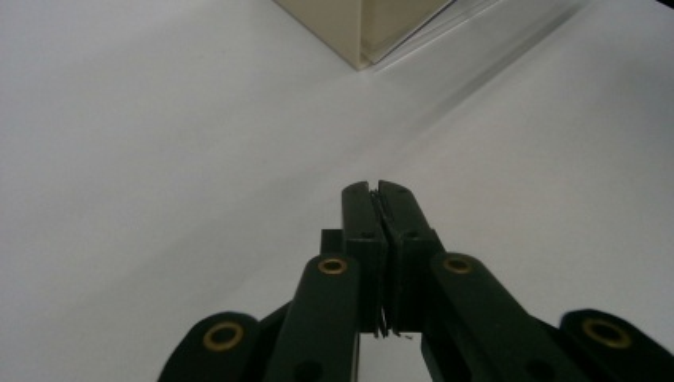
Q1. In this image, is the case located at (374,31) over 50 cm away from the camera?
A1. No

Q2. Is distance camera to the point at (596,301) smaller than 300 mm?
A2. Yes

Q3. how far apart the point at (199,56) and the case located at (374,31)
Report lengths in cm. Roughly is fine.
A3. Around 12 cm

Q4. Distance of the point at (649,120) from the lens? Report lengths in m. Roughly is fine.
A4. Around 0.26 m

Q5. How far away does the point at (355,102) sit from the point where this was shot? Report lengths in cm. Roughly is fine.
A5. Around 23 cm

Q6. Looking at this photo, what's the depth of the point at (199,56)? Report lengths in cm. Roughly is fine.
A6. Around 22 cm

